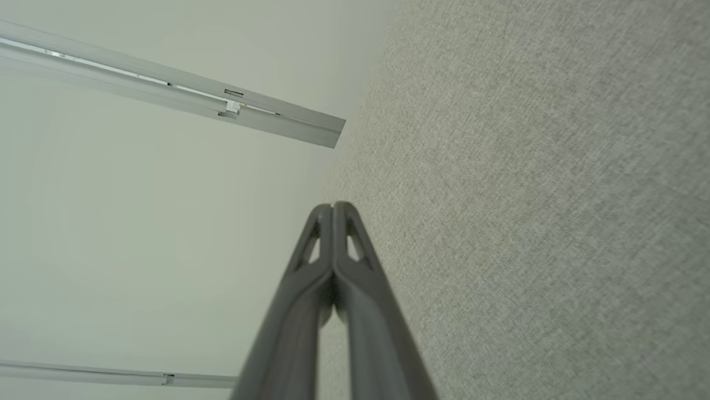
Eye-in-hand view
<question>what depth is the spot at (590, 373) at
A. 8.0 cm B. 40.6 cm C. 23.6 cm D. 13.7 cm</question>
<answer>D</answer>
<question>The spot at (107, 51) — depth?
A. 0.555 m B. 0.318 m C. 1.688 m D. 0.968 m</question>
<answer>A</answer>
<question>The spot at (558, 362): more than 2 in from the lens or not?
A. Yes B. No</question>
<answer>A</answer>
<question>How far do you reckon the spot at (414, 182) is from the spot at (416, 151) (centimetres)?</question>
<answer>2.3 cm</answer>
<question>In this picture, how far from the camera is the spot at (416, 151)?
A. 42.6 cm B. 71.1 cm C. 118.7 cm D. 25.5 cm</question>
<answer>D</answer>
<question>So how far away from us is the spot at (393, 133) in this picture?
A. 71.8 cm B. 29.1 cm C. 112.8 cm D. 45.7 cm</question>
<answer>B</answer>
